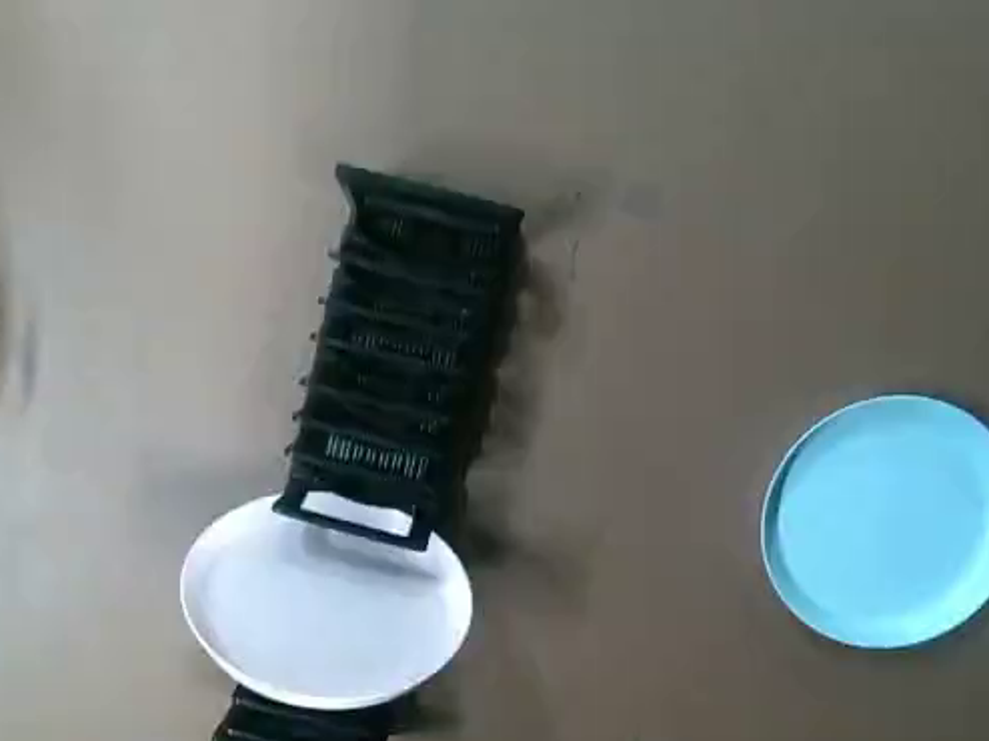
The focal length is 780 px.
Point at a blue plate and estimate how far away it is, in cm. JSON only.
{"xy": [889, 535], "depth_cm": 56.7}
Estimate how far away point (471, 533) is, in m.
0.583
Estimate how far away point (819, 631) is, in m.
0.569
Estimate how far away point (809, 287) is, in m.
0.545
